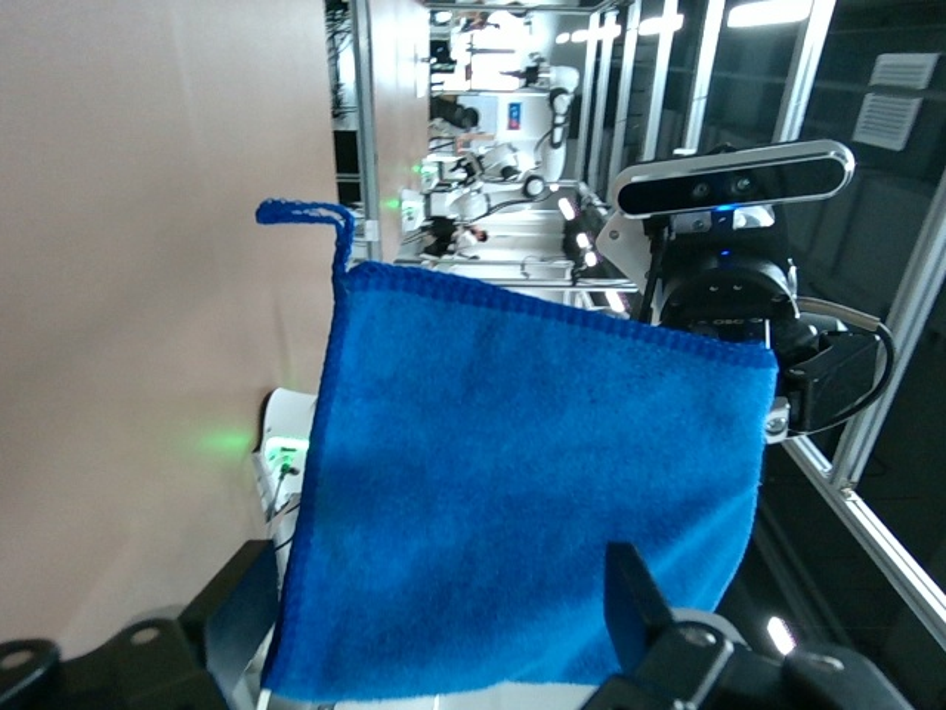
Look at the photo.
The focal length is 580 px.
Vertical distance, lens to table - 37.8 cm
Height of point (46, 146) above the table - 0.0 cm
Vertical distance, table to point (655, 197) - 47.1 cm
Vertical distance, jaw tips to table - 36.9 cm
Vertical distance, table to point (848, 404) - 56.9 cm
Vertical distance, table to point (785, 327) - 53.0 cm
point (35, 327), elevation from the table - 0.0 cm
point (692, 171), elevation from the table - 48.7 cm
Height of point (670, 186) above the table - 47.7 cm
